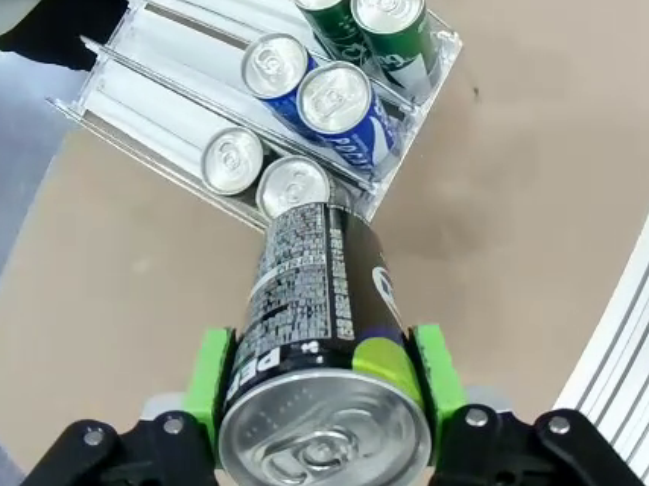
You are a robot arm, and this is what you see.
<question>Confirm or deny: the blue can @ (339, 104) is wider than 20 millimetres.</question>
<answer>Yes.</answer>
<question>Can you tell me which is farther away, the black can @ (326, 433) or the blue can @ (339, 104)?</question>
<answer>The blue can, I'd say.</answer>
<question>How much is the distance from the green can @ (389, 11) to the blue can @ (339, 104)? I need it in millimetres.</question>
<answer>75 millimetres or so.</answer>
